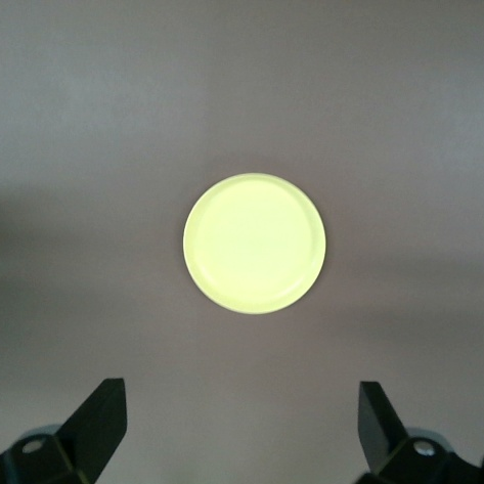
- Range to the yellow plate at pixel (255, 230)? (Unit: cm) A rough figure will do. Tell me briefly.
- Depth: 52cm.
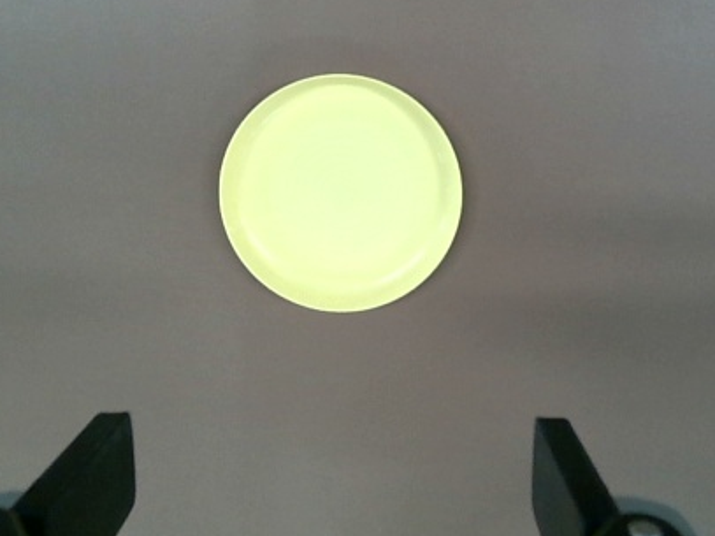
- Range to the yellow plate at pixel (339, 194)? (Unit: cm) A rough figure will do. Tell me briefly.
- Depth: 53cm.
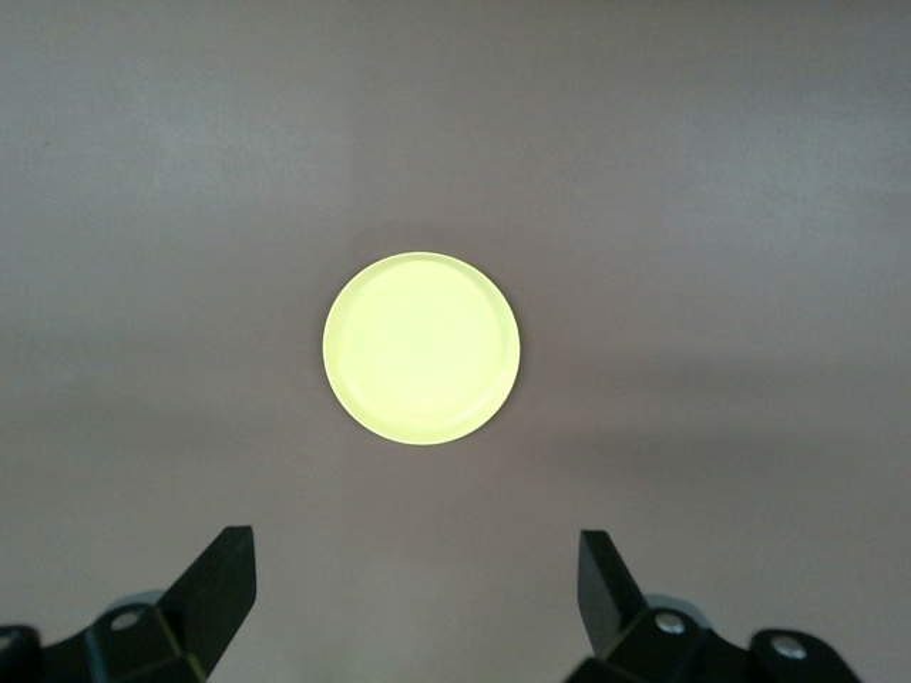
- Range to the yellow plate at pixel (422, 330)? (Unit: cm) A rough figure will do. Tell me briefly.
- Depth: 52cm.
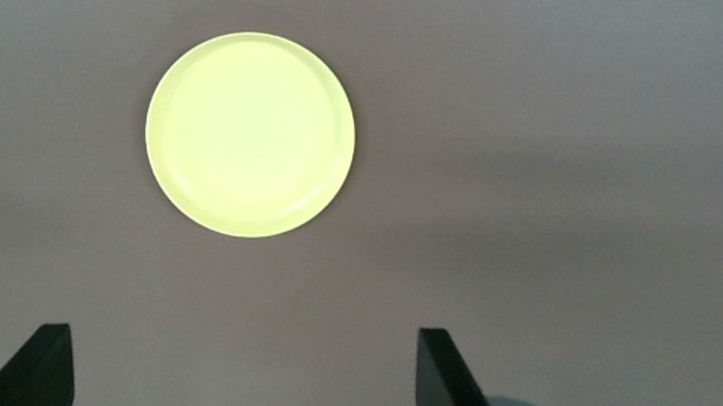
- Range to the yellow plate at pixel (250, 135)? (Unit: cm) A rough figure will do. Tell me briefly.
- Depth: 53cm.
